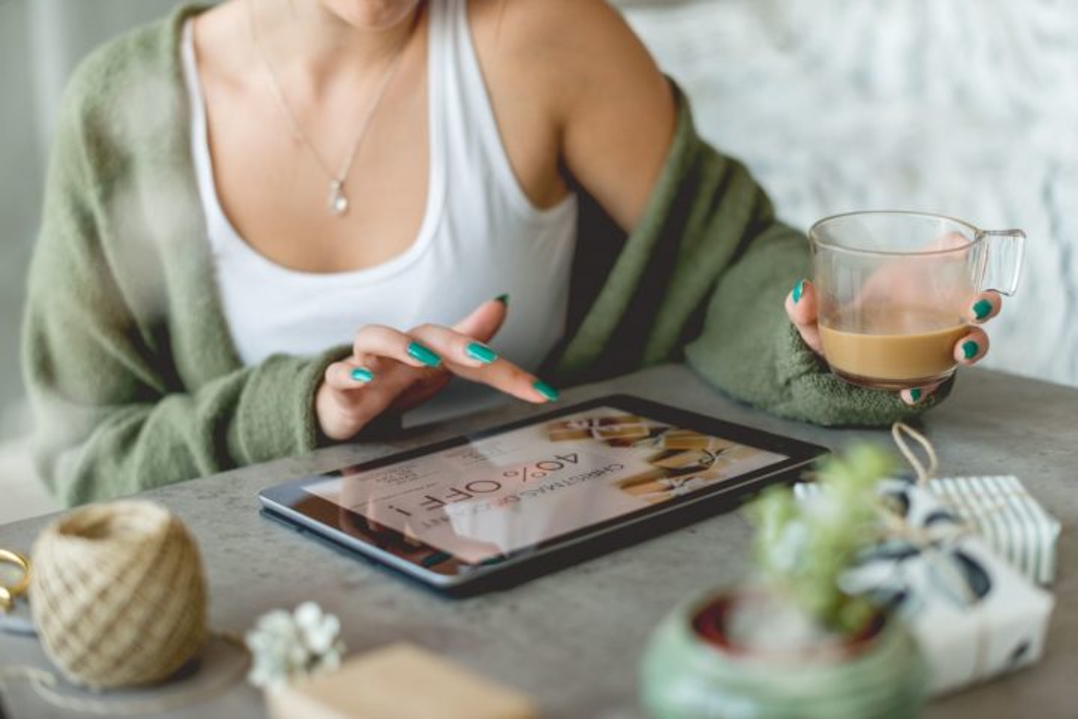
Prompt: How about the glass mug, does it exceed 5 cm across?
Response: Yep.

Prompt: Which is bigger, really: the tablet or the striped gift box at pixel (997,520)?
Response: Going by longest dimension, the larger of the tablet and the striped gift box at pixel (997,520) is the tablet.

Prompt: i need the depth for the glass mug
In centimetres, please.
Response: The glass mug appears at a camera distance of 99.7 cm.

